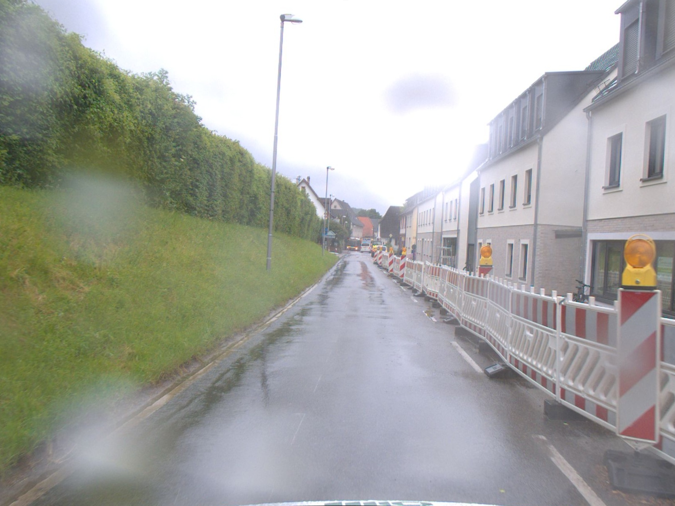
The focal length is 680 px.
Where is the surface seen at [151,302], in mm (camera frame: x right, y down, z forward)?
(-2618, 667, 9629)

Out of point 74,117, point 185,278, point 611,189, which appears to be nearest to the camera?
point 185,278

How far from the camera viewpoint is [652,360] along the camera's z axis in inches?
174

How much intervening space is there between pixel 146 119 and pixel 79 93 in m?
5.00

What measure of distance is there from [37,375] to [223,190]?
23924 mm

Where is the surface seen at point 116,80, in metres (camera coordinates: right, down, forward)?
(-5.34, -3.97, 16.47)

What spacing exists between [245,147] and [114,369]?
2668 centimetres

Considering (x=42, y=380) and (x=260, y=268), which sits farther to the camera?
(x=260, y=268)

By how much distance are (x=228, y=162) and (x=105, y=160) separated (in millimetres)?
13292

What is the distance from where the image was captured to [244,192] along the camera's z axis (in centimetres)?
3502

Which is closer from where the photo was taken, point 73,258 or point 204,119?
point 73,258

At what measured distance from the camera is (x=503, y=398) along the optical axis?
16.2ft

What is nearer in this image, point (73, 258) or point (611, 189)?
point (73, 258)

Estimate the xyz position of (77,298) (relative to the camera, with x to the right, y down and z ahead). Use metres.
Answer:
(-2.98, 0.49, 7.82)

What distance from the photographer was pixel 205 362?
9008 mm

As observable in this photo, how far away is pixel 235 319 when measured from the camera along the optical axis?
11867mm

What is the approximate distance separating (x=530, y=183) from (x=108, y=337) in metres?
23.0

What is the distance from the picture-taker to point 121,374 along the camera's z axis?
6546 mm

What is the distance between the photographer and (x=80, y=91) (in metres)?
13.7

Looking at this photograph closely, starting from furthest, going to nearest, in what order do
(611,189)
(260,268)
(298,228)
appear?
(298,228) → (260,268) → (611,189)

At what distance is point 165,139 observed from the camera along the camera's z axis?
20403 mm

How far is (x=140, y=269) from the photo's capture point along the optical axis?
10717 mm

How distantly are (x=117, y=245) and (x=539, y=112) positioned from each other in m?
20.9
